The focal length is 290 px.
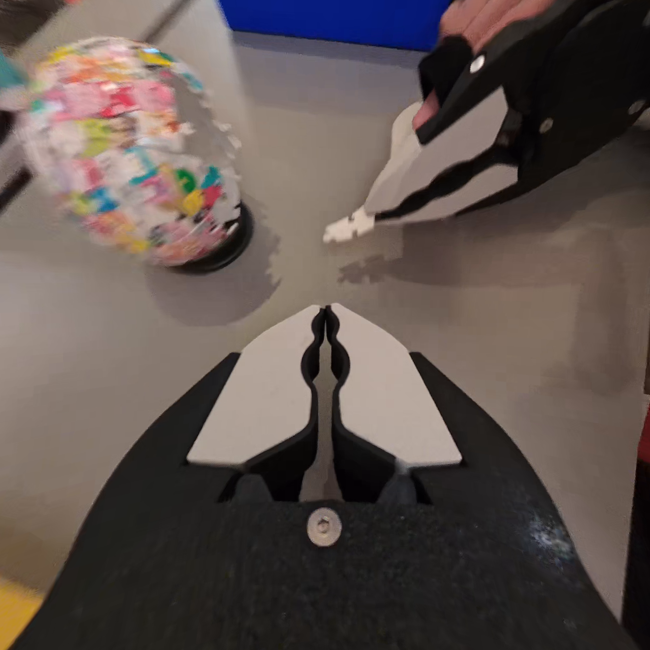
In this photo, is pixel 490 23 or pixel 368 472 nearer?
pixel 368 472

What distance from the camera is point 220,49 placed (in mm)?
361

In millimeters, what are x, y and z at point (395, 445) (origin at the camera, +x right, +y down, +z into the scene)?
(17, 28, 66)

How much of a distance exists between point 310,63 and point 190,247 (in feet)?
0.987

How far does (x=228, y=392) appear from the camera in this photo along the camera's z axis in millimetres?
80

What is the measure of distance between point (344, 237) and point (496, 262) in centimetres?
13.0

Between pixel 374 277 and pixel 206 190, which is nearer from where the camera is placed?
pixel 206 190

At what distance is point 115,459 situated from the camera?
205 millimetres

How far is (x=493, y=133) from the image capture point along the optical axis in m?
0.152

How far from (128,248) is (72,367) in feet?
0.410

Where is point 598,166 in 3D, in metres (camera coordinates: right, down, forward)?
(0.248, -0.142, 0.256)

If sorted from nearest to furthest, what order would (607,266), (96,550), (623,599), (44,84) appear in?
(96,550) < (44,84) < (623,599) < (607,266)

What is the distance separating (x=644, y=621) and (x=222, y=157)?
37.1cm

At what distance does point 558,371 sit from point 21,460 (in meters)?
0.394

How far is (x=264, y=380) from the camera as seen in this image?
8.4cm

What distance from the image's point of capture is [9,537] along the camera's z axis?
19.4 centimetres

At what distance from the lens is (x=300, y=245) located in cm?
25.4

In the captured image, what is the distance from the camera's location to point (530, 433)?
0.188m

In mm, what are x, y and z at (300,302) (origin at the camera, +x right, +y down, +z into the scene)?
(-20, -18, 235)

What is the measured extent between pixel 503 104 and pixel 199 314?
0.238 metres

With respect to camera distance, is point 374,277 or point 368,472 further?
point 374,277

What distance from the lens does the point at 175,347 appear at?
0.231 meters

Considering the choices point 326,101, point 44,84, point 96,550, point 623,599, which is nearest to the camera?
point 96,550
